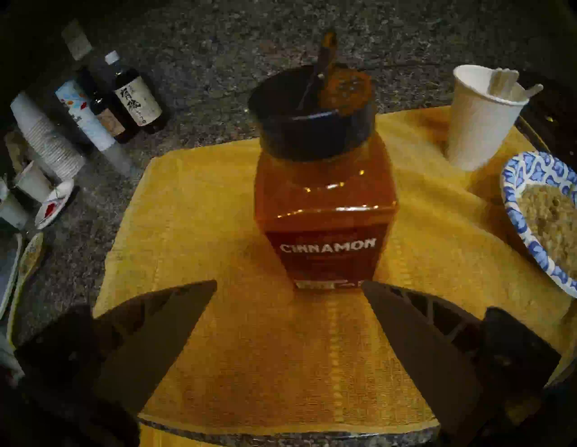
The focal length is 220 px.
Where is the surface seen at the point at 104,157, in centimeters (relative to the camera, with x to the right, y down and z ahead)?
(-48.1, -17.6, 50.1)

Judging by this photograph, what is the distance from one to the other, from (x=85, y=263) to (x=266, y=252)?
305 mm

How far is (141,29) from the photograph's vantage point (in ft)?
1.18

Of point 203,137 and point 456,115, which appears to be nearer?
point 456,115

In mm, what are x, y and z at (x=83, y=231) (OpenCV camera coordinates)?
(-376, 13, 345)

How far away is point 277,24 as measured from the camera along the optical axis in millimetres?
386

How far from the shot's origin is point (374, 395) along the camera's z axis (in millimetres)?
147

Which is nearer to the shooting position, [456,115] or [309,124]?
[309,124]

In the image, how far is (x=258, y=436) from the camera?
0.15m

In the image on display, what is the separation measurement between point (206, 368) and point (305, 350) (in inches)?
3.62

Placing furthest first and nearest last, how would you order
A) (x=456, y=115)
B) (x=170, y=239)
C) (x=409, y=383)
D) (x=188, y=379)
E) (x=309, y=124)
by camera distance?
(x=170, y=239) → (x=456, y=115) → (x=188, y=379) → (x=409, y=383) → (x=309, y=124)

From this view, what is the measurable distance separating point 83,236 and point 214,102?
0.41 metres

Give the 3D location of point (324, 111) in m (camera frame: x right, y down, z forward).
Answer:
(0.013, -0.039, 0.074)

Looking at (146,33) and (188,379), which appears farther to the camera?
(146,33)

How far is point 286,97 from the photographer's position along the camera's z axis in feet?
0.28

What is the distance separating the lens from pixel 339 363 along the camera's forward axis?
167mm

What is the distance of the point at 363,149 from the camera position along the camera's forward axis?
9.5 centimetres

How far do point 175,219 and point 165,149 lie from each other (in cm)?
22.2

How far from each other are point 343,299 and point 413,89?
42.2cm

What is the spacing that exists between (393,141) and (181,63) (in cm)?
48.6

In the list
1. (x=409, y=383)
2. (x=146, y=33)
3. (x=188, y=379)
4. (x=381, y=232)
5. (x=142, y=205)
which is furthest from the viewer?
(x=146, y=33)

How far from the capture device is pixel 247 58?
1.446 feet

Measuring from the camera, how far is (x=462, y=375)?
0.159 ft
